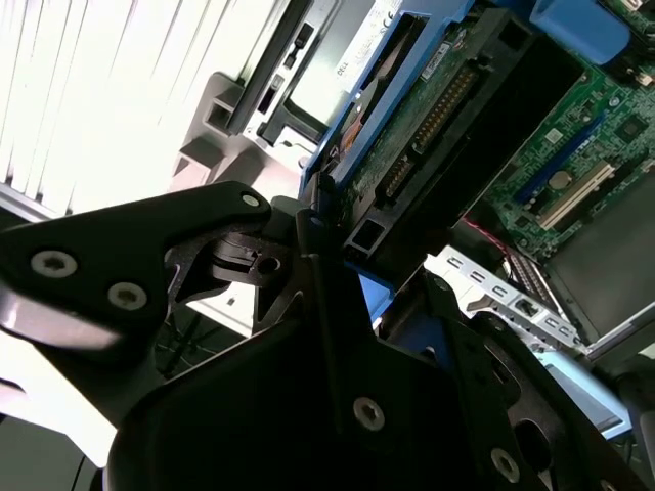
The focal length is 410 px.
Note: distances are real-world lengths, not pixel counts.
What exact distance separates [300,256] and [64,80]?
468 mm

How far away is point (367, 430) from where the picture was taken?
6.6 cm

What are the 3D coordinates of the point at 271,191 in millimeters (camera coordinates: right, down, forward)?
(-62, -59, 465)

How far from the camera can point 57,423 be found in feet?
0.239

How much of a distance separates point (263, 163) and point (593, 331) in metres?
0.360

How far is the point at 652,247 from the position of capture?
0.343 metres

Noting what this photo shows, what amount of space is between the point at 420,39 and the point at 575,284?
1.216ft

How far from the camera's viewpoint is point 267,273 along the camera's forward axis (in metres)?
0.113

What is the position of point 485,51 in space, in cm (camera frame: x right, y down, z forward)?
(3.7, -4.4, 9.3)

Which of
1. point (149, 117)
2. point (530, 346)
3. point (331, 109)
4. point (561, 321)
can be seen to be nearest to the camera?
point (331, 109)

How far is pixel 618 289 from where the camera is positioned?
34.8 cm

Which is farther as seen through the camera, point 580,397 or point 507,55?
point 580,397

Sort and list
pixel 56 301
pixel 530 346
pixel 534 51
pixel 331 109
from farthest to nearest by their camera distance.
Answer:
pixel 530 346 → pixel 331 109 → pixel 534 51 → pixel 56 301

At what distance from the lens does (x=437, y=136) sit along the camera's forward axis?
103mm

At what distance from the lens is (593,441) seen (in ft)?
0.300

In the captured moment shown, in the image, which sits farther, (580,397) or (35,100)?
(580,397)

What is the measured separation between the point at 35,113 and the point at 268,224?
0.488m

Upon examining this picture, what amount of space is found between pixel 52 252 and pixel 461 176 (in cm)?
9.1

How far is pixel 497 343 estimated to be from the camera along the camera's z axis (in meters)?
0.116

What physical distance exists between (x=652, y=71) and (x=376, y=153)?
14.76 inches

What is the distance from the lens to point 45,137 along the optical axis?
47.2 cm

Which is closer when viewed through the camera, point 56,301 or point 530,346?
point 56,301

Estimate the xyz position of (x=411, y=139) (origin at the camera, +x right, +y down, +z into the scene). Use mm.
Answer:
(22, -27, 105)
